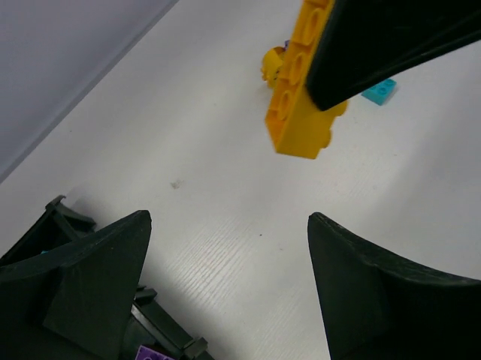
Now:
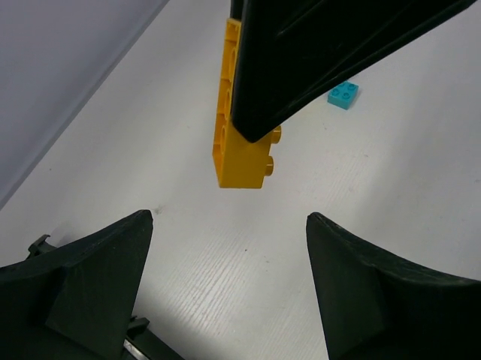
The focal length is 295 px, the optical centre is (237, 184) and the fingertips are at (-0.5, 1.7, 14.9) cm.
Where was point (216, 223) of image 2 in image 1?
[233, 205]
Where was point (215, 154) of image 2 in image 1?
[269, 121]
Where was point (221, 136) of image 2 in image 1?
[281, 101]
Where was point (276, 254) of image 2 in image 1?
[290, 243]
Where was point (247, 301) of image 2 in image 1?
[257, 286]
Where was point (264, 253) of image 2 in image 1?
[279, 240]
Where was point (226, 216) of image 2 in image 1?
[243, 199]
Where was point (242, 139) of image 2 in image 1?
[312, 105]
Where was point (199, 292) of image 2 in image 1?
[209, 271]
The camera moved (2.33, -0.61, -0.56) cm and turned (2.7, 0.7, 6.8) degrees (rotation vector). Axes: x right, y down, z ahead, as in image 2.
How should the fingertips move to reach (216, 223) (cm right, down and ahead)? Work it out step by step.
In image 1: (233, 205)
Lens distortion: small
Without the rotation = (233, 205) rotated by (-2.7, -0.7, -6.8) degrees = (233, 220)
Disparity in x = 233 - 216 = 17 px
Pixels from centre = 233 - 237 = -4 px
Depth = (focal length × move right - pixels from centre × move ahead) / disparity = (295 × 2.33 - (-4) × (-0.56)) / 17 = (687.35 - 2.24) / 17 = 685.11 / 17 = 40.3 cm
Right of the camera = (x - centre x) × depth / focal length = (216 - 237) × 40.3 / 295 = -2.9 cm
Down from the camera = (y - centre y) × depth / focal length = (223 - 184) × 40.3 / 295 = 5.3 cm
From the fingertips = (right, down, depth) - fingertips = (-2.9, 5.3, 40.3) - (-0.5, 1.7, 14.9) = (-2.4, 3.6, 25.4) cm
Would closing now pinch that exact spot? no
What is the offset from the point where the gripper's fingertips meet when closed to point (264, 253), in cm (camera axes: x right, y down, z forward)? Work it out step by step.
In image 1: (279, 240)
Lens distortion: small
Without the rotation = (279, 240) rotated by (-2.7, -0.7, -6.8) degrees = (283, 249)
Disparity in x = 283 - 264 = 19 px
Pixels from centre = 283 - 237 = 46 px
Depth = (focal length × move right - pixels from centre × move ahead) / disparity = (295 × 2.33 - 46 × (-0.56)) / 19 = (687.35 - (-25.76)) / 19 = 713.11 / 19 = 37.5 cm
Right of the camera = (x - centre x) × depth / focal length = (264 - 237) × 37.5 / 295 = 3.4 cm
Down from the camera = (y - centre y) × depth / focal length = (253 - 184) × 37.5 / 295 = 8.8 cm
From the fingertips = (right, down, depth) - fingertips = (3.4, 8.8, 37.5) - (-0.5, 1.7, 14.9) = (3.9, 7.1, 22.6) cm
Would closing now pinch that exact spot? no
